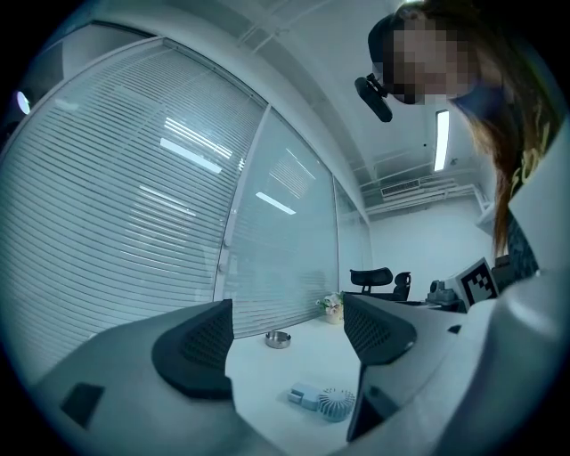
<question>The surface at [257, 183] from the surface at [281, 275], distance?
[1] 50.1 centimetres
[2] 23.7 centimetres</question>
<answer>[1] 50.1 centimetres</answer>
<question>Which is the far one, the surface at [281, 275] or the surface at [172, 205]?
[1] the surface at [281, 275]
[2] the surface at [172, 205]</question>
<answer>[1] the surface at [281, 275]</answer>
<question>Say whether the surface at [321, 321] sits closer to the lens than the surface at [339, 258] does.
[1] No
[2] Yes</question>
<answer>[2] Yes</answer>
